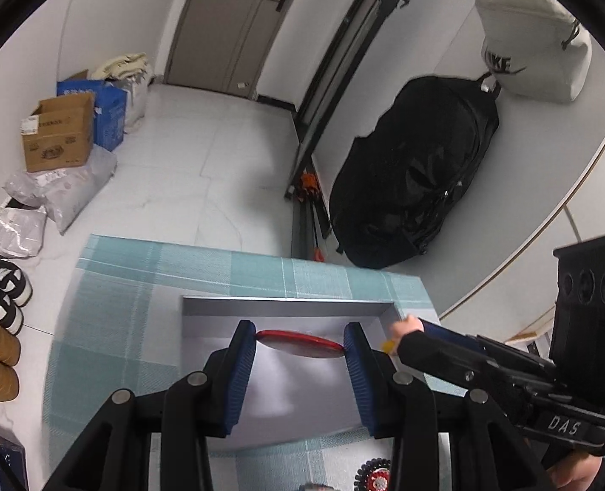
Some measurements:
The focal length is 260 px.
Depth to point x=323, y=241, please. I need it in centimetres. approx. 99.4 cm
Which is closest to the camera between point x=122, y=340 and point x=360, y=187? point x=122, y=340
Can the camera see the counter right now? yep
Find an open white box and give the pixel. x=281, y=305
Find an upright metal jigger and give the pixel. upright metal jigger not visible
